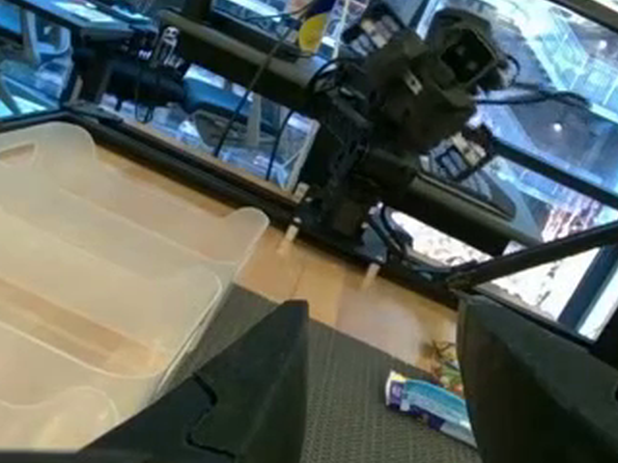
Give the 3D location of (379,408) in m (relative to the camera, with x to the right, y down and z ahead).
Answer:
(0.054, 0.136, 0.485)

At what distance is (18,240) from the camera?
1.429 feet

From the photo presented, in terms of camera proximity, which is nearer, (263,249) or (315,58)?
(263,249)

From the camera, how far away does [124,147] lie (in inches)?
30.27

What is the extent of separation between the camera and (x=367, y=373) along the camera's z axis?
0.53 meters

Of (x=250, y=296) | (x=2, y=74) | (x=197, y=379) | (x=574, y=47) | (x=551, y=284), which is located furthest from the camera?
(x=2, y=74)

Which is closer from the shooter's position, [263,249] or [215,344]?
[215,344]

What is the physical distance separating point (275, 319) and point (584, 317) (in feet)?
2.77

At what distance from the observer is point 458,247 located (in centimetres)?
82.5

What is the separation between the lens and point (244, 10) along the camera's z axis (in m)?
1.22

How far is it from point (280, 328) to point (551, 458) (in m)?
0.04

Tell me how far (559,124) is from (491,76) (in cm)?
203.7

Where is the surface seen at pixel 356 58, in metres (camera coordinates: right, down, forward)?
(0.047, -0.173, 0.621)

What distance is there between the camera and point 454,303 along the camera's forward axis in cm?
76.9

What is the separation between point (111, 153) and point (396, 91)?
0.37m

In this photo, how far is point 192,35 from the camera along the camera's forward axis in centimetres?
107.4

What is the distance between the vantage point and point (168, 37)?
1.11 metres

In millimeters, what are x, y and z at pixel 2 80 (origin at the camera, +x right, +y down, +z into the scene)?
(-1466, -727, 2966)

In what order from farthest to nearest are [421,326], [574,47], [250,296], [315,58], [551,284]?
[574,47] > [315,58] > [551,284] > [421,326] > [250,296]

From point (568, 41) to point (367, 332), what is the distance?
83.75 inches

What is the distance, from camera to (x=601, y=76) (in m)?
2.35

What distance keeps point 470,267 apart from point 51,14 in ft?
5.21
